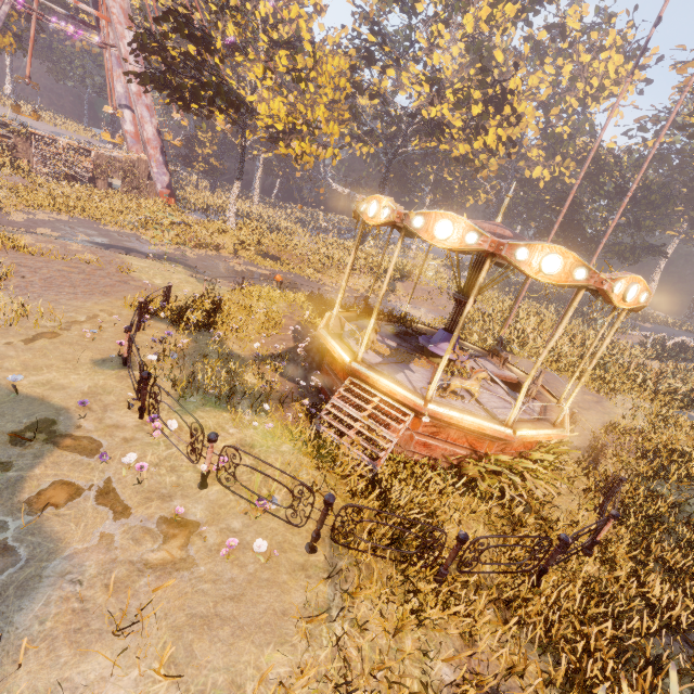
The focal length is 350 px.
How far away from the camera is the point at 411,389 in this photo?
27.4 ft

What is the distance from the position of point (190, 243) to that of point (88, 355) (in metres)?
18.1

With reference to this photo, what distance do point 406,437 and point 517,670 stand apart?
4368 mm

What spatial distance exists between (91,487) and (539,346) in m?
20.0

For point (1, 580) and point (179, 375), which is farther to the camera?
point (179, 375)

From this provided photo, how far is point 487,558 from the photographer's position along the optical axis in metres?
6.45

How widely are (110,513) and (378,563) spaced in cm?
389

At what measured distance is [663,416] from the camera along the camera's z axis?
12188mm

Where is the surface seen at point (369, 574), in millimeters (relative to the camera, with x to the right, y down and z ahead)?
(308, 3146, 4805)

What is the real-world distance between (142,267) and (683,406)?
81.4 feet

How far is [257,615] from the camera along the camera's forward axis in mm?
4160

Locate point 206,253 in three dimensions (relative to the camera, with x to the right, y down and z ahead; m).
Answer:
(-9.38, -6.26, 23.17)

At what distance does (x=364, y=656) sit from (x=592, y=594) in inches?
187

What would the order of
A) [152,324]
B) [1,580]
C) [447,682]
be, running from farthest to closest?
[152,324], [447,682], [1,580]

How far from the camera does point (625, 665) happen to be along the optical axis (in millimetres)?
4969

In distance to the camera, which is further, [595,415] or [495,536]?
[595,415]

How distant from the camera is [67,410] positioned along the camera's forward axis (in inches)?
243

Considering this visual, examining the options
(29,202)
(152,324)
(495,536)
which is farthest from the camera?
(29,202)

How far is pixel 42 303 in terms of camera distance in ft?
30.8

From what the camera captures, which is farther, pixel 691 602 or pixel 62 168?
pixel 62 168

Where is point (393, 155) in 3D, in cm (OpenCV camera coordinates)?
(494, -2053, 3722)

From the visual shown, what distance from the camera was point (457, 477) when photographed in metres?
7.90

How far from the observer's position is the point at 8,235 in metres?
13.0
